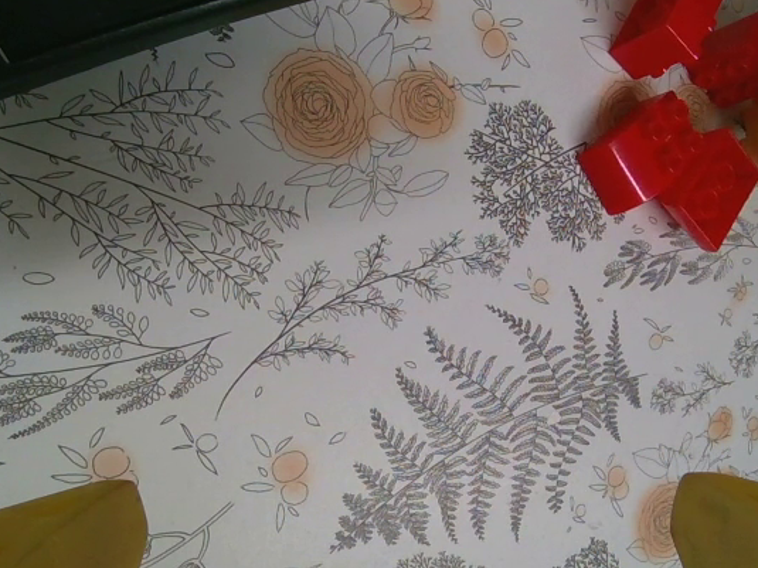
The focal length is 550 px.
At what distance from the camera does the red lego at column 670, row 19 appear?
About 8.7 inches from the camera.
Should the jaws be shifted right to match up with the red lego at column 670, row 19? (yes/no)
Yes.
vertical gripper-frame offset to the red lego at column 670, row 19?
A correction of 3.1 inches up.
